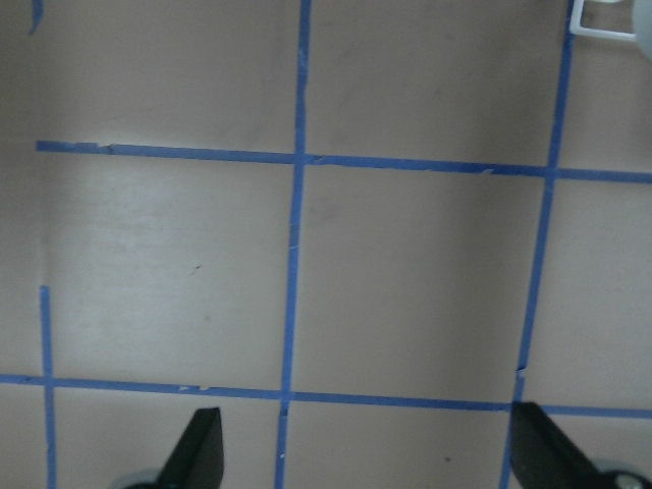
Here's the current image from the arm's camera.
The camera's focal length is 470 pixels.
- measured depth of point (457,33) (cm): 42.0
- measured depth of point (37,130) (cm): 43.8
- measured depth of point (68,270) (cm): 46.1
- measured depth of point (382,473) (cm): 49.6
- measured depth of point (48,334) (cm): 47.3
